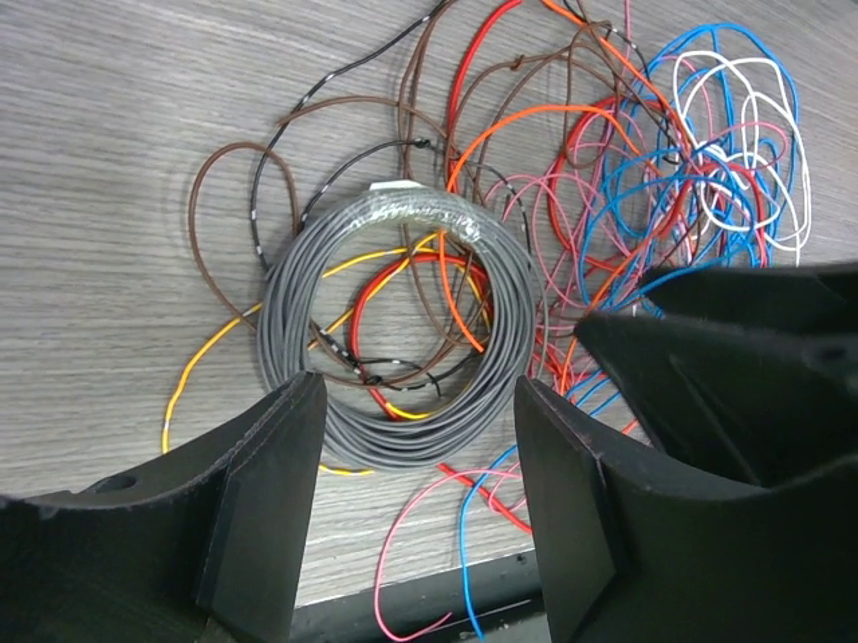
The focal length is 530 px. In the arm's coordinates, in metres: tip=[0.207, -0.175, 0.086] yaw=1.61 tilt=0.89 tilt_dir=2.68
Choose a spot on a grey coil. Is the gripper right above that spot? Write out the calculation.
Grey coil: at (358, 438)
Going straight down, the gripper lands at: (332, 353)
Gap right in the image: about 0.008 m
Gap up in the image: about -0.034 m
Image right, in the arm's axes = (cos(yaw), sin(yaw)) = (cos(1.61), sin(1.61)) = (-0.039, 0.999)
Image up, in the arm's axes = (-sin(yaw), cos(yaw)) = (-0.999, -0.039)
Move = gap right * image right + gap up * image up = 0.008 * (-0.039, 0.999) + (-0.034) * (-0.999, -0.039) = (0.034, 0.009) m
New position = tip + move = (0.207, -0.175) + (0.034, 0.009) = (0.241, -0.166) m
Length of the move = sqrt(0.034^2 + 0.009^2) = 0.035 m
Lined up (within 0.02 m)? 0.035 >= 0.02, so no
